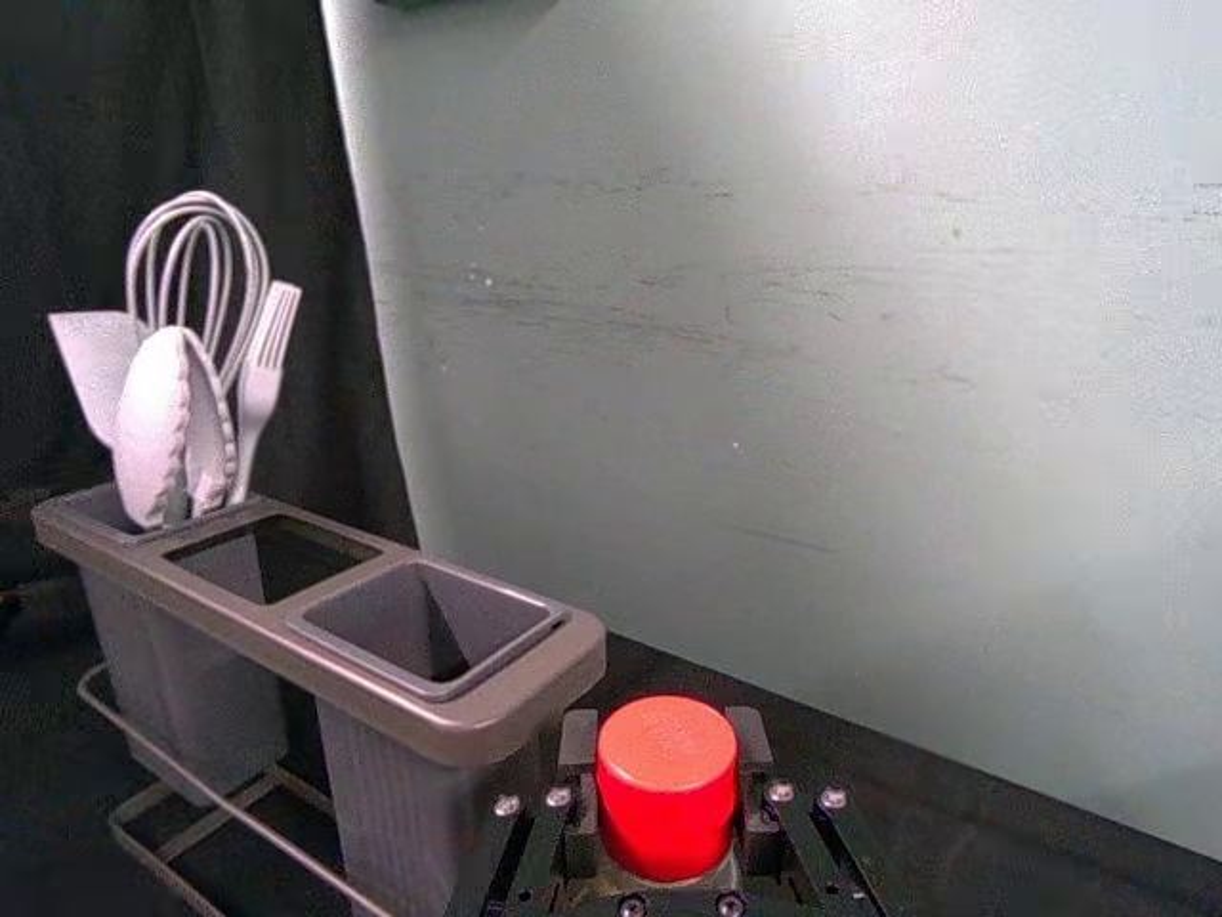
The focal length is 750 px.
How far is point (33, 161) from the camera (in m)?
0.704
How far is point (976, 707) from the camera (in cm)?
68.7
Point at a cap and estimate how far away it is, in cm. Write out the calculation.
Location: (669, 749)
Edges: (598, 789), (736, 789)
Apparent size = 736 - 598 = 138 px
Real size ~ 2.5 cm
Depth = focal length * real size / apparent size = 750 * 2.5 / 138 = 13.6 cm
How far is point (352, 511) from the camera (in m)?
0.953
